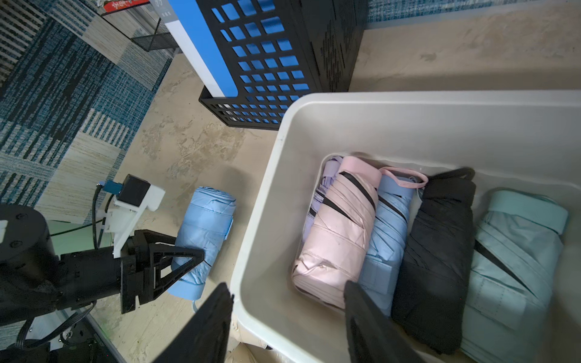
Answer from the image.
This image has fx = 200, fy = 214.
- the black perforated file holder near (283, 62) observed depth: 9.5 in
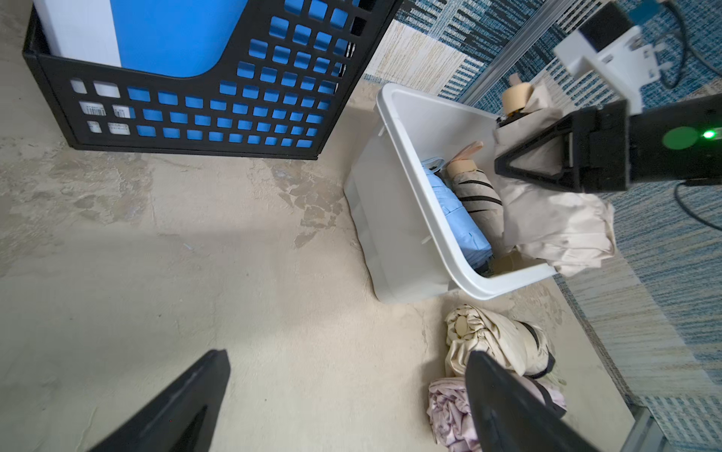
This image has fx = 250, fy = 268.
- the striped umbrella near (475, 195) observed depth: 15.2 in
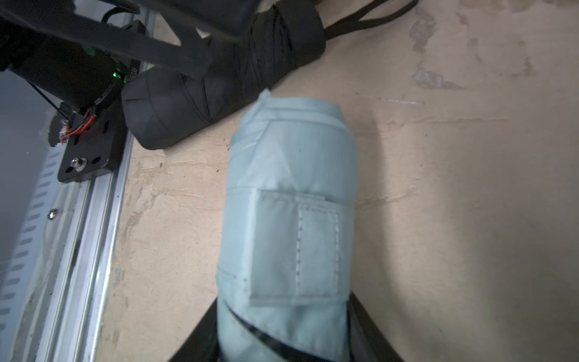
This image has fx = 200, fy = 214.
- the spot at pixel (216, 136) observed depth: 6.5 in
